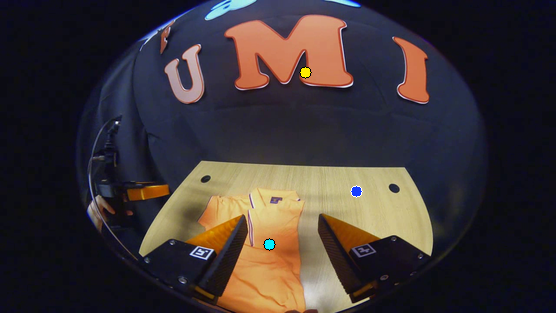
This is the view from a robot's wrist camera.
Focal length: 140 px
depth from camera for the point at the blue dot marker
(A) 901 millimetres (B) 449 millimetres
(B)
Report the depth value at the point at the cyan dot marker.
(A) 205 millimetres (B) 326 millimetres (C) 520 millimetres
(B)
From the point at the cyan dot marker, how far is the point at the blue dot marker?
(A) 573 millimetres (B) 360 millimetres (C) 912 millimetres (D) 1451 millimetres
(B)
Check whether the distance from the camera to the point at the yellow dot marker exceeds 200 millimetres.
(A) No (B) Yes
(B)
